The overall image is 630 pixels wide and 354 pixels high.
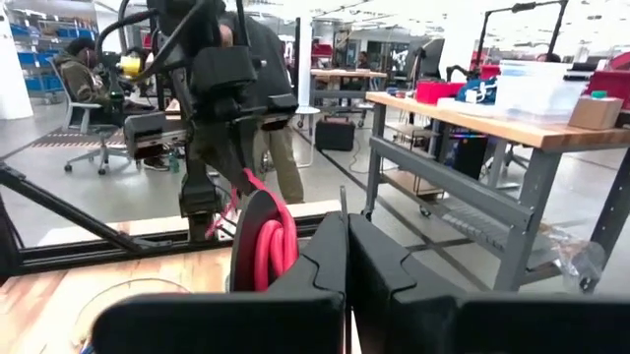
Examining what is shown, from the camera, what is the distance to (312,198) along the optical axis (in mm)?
2910

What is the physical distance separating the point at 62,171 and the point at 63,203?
3268mm

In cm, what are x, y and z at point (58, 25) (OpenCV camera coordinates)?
(-383.7, -223.1, 472.3)

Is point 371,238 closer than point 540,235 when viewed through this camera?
Yes

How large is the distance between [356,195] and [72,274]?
253.0cm

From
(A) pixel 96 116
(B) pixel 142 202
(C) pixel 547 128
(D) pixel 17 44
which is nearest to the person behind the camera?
(C) pixel 547 128

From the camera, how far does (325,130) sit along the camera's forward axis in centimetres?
420.8

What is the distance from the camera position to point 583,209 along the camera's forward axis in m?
2.788

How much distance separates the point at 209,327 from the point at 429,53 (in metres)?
4.053

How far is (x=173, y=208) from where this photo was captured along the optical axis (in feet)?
8.267

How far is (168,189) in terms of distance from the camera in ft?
9.520

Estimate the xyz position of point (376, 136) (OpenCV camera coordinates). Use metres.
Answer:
(0.436, -0.262, 2.220)

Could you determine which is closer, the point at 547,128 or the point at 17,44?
the point at 547,128

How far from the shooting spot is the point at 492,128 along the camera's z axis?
3.965 ft

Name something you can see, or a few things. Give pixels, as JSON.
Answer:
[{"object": "red coil", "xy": [281, 245]}]

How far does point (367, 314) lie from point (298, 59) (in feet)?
12.020

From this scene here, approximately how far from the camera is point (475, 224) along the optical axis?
1530mm

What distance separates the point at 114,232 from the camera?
668 millimetres
